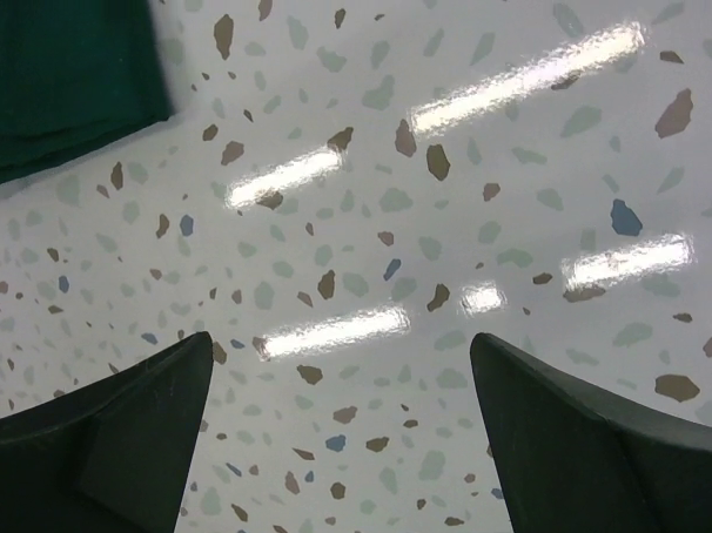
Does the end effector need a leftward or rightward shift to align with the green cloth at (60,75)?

left

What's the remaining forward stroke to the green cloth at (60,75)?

22.8 cm

